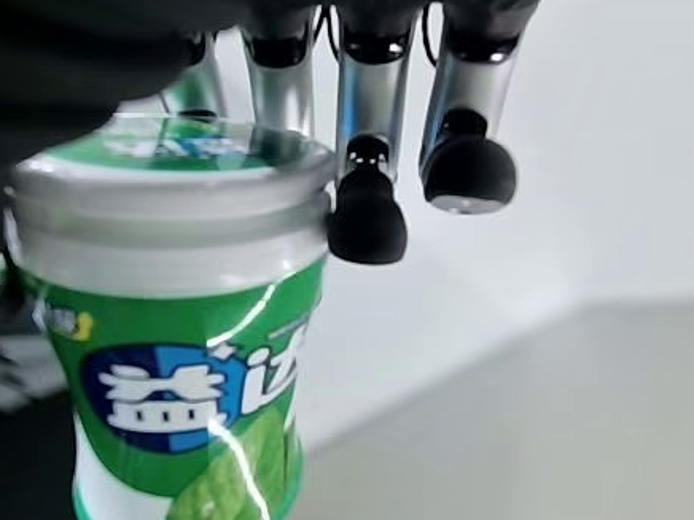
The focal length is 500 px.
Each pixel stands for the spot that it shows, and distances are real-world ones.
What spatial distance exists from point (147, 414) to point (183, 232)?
4.5cm

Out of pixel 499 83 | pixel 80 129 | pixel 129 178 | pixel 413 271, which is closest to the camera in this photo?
pixel 80 129

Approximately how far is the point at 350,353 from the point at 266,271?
18.61 inches

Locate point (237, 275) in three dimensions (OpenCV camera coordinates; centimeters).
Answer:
(-2.3, 0.3, 10.4)

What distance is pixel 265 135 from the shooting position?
0.423 ft

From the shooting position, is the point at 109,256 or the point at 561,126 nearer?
the point at 109,256

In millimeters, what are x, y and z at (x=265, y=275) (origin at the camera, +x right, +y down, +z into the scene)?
(-18, 3, 107)

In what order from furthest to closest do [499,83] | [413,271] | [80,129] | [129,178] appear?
[413,271], [499,83], [129,178], [80,129]

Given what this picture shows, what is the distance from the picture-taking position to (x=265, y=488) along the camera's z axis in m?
0.132

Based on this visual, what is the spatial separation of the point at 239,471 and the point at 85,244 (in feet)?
0.222

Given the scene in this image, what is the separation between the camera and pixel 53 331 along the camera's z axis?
10.8 centimetres

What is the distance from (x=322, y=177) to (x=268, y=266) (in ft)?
0.083

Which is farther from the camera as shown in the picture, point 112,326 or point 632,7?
point 632,7

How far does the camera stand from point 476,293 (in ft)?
2.005

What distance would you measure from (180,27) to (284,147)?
6.1 cm

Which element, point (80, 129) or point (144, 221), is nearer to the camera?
point (80, 129)

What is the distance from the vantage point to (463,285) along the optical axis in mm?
607

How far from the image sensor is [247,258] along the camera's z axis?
0.342 feet

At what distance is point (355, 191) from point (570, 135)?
22.34 inches

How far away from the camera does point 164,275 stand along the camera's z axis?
99mm

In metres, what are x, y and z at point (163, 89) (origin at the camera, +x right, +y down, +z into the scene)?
(-0.025, -0.024, 0.068)

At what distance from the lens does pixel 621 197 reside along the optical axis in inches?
25.17

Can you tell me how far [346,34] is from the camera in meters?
0.124
